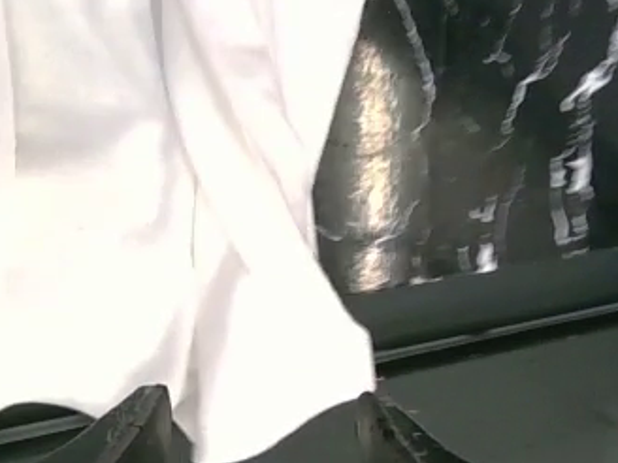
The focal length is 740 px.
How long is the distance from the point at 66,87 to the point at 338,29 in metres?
0.092

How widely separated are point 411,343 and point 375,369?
0.021 m

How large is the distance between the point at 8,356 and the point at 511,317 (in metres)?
0.225

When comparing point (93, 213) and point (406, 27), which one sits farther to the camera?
point (406, 27)

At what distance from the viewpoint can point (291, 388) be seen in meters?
0.285

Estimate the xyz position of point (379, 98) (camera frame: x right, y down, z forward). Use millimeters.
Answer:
(26, -49, 284)

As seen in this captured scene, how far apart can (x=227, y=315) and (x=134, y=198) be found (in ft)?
0.181

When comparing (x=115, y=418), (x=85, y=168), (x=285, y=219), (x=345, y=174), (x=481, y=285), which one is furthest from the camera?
(x=481, y=285)

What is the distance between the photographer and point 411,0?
27.7 centimetres

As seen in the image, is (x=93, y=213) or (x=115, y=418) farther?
(x=93, y=213)

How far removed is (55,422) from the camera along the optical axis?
0.272m

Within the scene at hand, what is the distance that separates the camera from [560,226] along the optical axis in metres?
0.341

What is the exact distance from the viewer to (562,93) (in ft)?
1.042

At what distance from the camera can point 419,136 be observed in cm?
29.6

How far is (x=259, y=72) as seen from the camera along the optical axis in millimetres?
257

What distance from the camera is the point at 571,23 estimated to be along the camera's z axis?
30.9cm

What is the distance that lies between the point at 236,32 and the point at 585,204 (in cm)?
18.3

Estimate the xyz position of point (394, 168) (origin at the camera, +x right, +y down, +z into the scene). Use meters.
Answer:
(0.033, -0.024, 0.295)

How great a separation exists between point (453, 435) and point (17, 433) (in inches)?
7.92

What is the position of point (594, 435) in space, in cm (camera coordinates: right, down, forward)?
(15.5, 11.1, 39.5)

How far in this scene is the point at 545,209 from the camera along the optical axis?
33.4 centimetres

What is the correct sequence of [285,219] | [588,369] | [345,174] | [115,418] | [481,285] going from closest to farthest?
[115,418] < [285,219] < [345,174] < [481,285] < [588,369]

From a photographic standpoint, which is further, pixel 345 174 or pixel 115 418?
pixel 345 174
